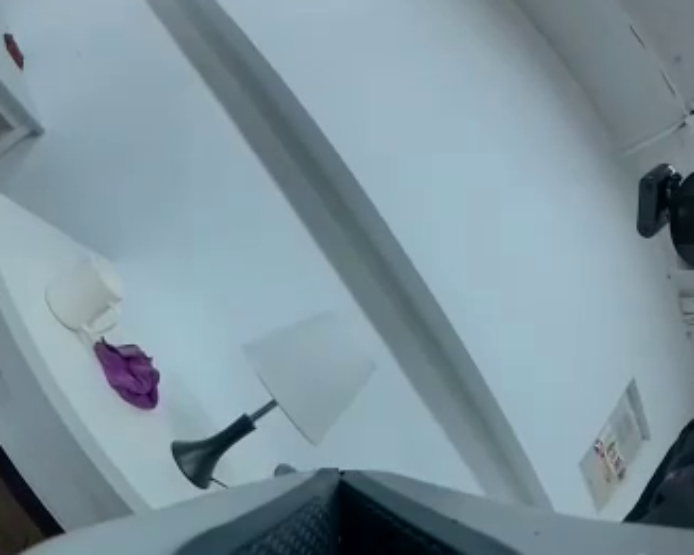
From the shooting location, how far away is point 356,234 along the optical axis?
3.410ft

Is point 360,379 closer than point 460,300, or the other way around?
point 360,379

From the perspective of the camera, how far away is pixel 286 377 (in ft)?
1.538

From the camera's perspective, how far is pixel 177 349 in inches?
32.57

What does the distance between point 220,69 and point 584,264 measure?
159.5cm

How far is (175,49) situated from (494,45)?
53.38 inches

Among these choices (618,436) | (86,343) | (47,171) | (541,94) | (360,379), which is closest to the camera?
(86,343)

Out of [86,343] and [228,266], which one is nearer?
[86,343]

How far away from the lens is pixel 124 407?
394 mm

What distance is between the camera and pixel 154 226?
874mm

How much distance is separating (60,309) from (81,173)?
2.436ft

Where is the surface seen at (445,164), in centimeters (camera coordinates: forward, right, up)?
(103.6, 32.7, 37.7)

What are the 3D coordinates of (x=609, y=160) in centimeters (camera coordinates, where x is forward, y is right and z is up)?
(140.6, 136.8, 64.2)

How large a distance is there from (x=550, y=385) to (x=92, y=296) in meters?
1.307

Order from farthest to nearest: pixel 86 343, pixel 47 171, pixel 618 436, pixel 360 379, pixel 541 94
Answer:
pixel 541 94
pixel 618 436
pixel 47 171
pixel 360 379
pixel 86 343

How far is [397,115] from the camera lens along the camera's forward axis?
3.339 ft

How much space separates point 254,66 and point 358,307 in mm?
885

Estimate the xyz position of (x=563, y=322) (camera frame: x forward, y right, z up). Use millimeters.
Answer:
(1079, 810, -152)

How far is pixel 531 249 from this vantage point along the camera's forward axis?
1087mm

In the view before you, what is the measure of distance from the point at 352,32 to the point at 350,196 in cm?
64.3

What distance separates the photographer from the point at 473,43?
1239mm

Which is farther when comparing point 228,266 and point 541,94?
point 541,94

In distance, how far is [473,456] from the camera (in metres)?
1.019
